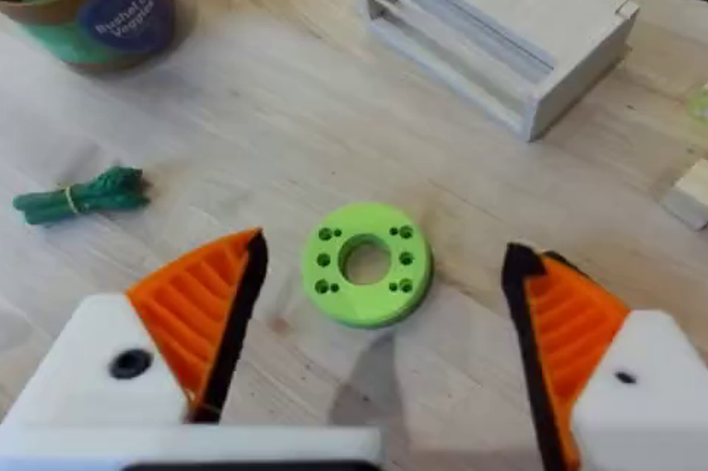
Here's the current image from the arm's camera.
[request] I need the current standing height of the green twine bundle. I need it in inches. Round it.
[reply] 1 inch
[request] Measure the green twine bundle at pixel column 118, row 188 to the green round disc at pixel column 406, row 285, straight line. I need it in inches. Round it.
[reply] 9 inches
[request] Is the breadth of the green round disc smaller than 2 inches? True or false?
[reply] false
